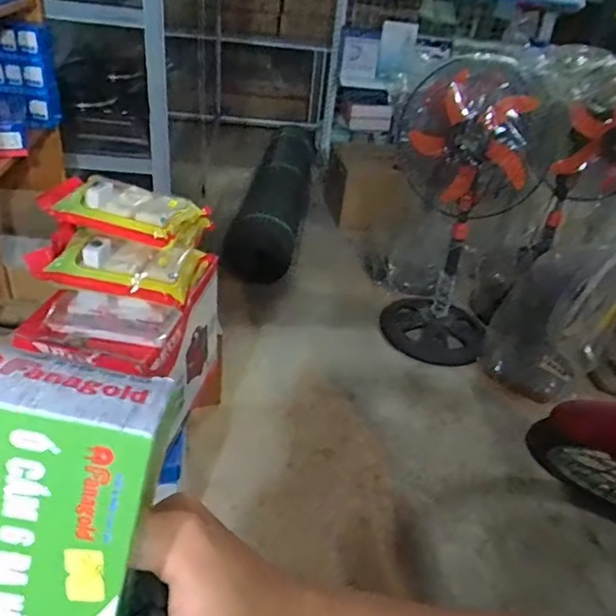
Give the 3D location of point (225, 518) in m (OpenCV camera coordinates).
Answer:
(-0.208, 0.534, 1.401)

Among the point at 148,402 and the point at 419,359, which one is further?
the point at 419,359

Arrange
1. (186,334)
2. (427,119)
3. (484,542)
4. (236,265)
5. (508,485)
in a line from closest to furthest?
(186,334)
(484,542)
(508,485)
(427,119)
(236,265)

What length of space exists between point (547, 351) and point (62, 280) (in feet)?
5.04

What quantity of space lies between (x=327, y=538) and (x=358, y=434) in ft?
1.10

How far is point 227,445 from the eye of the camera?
1.49 metres

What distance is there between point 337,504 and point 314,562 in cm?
14.6

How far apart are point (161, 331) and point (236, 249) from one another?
1632 millimetres

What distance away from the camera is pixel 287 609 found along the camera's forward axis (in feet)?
0.84

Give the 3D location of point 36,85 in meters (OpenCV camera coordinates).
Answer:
(-0.695, -0.570, 1.418)

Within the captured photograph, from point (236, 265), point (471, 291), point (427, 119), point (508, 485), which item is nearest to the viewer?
point (508, 485)

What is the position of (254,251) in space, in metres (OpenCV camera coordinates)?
(-0.230, -0.244, 2.370)

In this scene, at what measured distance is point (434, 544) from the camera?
4.344 ft

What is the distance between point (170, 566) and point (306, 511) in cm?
123.1

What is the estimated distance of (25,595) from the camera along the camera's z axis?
0.615ft

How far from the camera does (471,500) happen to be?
1.42 m

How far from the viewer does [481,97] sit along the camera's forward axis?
1597mm

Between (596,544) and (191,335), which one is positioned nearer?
(191,335)

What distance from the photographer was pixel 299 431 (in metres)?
1.54

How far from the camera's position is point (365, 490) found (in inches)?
56.71

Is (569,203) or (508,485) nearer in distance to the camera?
(508,485)

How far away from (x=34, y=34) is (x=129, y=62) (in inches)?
26.80

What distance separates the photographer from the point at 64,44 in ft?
6.58
